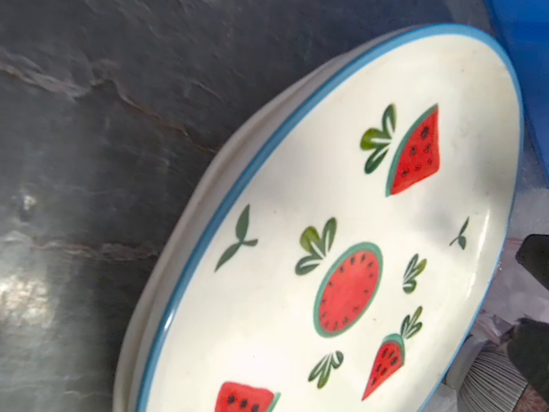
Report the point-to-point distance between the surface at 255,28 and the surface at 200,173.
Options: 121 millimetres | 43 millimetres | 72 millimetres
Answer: 43 millimetres
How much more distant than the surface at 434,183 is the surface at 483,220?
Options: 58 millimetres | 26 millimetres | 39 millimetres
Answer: 39 millimetres
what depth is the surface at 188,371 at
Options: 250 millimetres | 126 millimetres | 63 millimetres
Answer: 126 millimetres
